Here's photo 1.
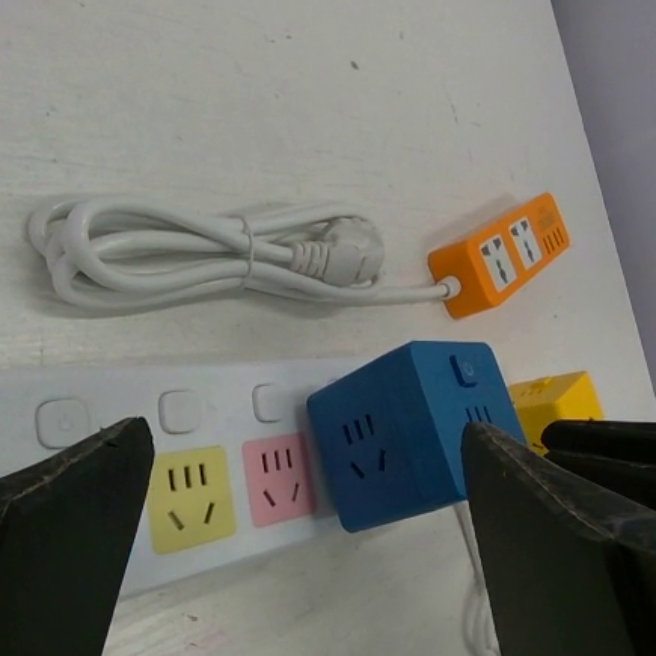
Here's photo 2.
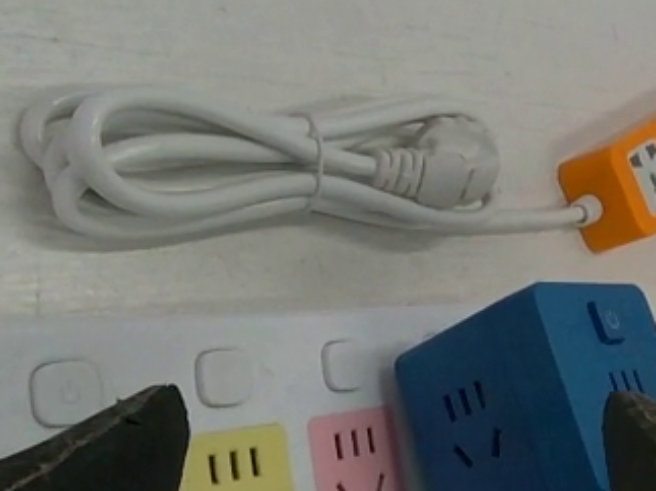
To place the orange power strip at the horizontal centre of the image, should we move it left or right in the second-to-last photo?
Left

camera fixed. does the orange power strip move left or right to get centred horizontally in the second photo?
Left

